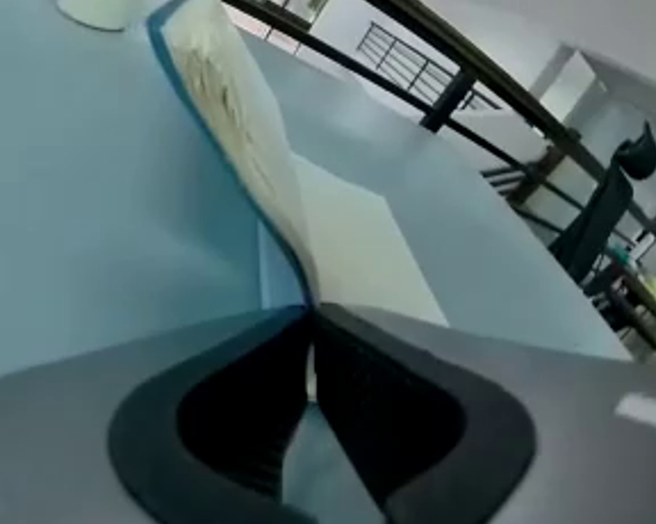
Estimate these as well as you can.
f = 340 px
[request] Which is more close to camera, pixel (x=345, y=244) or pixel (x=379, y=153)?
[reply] pixel (x=345, y=244)
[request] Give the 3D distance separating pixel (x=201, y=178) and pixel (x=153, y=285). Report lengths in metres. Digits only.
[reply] 0.093
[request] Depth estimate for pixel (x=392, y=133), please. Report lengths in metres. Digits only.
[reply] 0.604
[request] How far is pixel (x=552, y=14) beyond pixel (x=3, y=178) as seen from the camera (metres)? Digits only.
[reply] 3.163
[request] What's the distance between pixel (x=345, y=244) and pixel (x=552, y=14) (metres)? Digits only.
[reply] 5.284
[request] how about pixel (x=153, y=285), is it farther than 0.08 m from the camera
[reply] yes
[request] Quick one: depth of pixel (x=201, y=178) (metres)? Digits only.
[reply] 0.216
